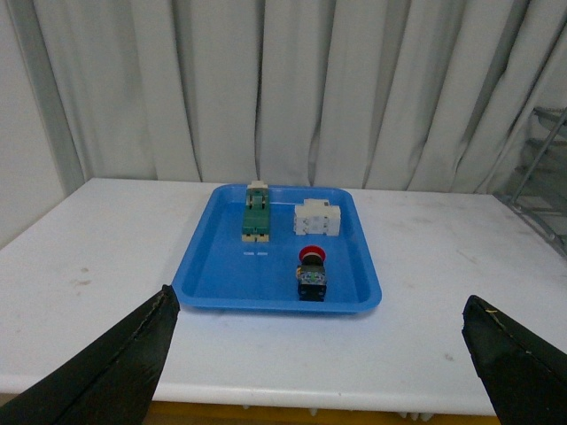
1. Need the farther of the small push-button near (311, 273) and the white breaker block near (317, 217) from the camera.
the white breaker block
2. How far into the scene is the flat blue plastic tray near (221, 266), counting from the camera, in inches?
about 20.8 in
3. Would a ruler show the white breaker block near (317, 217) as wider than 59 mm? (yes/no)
yes
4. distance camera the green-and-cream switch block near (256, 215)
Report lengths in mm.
about 599 mm
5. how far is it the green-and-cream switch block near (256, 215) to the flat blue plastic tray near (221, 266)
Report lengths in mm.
about 113 mm
